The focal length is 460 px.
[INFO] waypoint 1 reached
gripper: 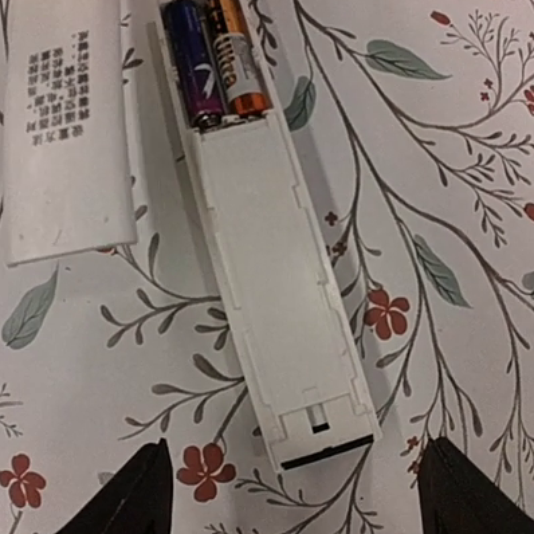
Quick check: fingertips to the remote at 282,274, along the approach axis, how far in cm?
4cm
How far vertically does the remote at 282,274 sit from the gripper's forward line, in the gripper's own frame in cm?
3cm up
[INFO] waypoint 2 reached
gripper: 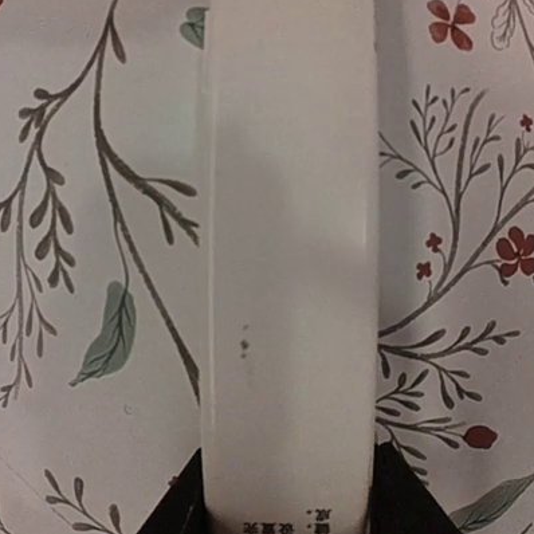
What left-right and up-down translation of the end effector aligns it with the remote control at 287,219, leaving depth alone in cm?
0cm left and 6cm up
